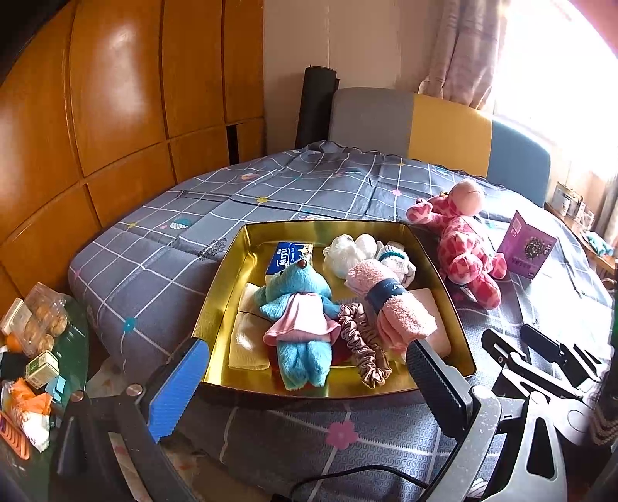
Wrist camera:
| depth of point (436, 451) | 0.155 meters |
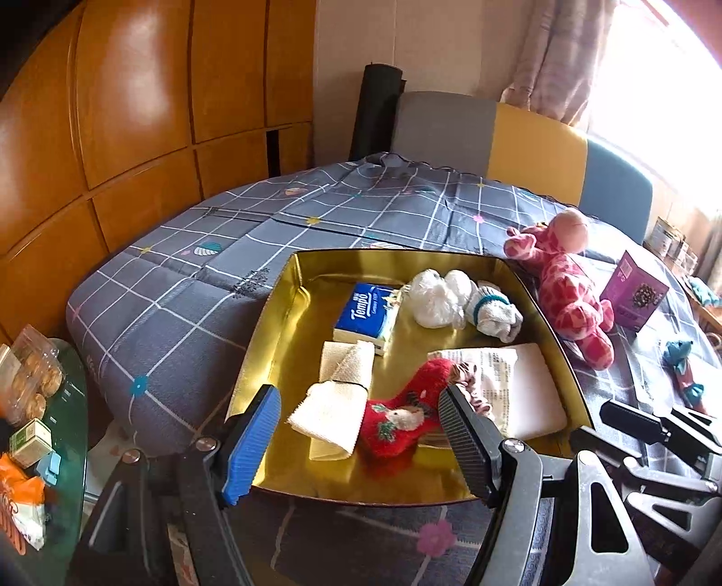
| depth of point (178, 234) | 0.505 meters |
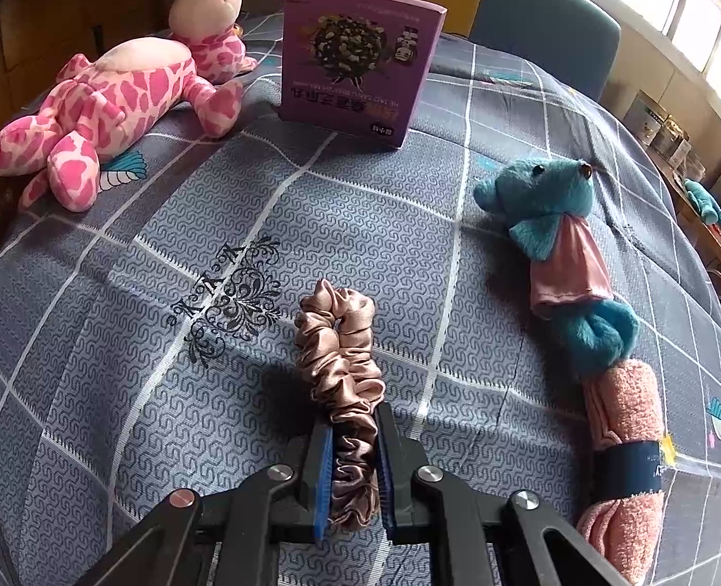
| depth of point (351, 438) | 0.097 meters |
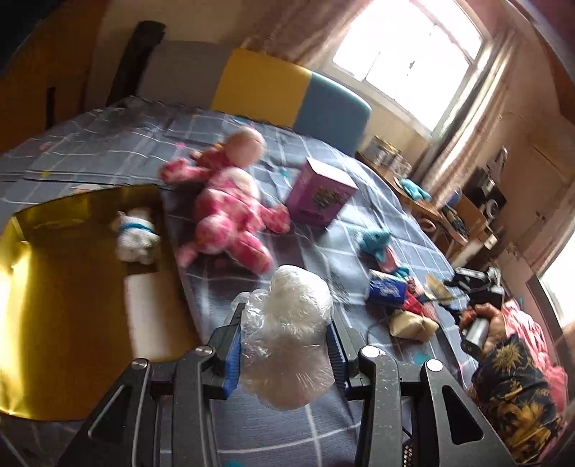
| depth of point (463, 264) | 1.903 meters |
